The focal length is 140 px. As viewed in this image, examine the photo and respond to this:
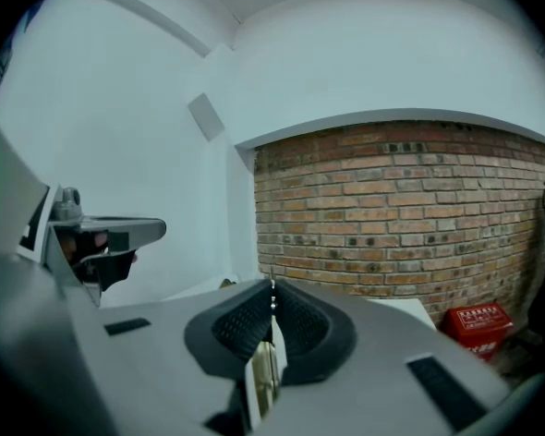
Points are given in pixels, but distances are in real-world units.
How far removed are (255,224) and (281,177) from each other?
30.7cm

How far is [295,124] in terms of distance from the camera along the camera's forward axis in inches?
20.22

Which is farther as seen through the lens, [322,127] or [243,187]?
[243,187]

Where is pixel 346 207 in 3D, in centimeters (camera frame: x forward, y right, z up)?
(57.8, 33.2, 4.5)

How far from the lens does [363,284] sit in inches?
21.57

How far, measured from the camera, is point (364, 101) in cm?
37.4

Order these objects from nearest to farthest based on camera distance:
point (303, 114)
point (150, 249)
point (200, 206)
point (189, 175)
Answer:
1. point (150, 249)
2. point (303, 114)
3. point (189, 175)
4. point (200, 206)

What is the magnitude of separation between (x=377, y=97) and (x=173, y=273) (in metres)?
1.11

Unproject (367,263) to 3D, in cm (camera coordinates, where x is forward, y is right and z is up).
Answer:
(54.2, 42.2, -20.9)

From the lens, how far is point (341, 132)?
560 mm

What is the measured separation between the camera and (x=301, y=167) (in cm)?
66.4

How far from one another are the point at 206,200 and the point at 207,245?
23.6 cm

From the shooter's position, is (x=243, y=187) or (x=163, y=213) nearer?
(x=163, y=213)

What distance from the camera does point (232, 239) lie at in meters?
0.66

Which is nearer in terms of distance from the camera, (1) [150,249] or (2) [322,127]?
(1) [150,249]

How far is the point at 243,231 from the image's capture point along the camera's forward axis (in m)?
0.73

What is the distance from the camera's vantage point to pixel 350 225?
57.3 centimetres

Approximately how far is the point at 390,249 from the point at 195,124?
1136mm

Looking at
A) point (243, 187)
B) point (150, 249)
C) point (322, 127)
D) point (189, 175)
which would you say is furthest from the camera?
point (243, 187)

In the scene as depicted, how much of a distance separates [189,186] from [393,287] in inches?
42.20

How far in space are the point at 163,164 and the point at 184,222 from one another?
0.899ft

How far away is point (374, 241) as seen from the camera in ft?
1.73

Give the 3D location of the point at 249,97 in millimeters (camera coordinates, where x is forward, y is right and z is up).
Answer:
(596, -123, 649)
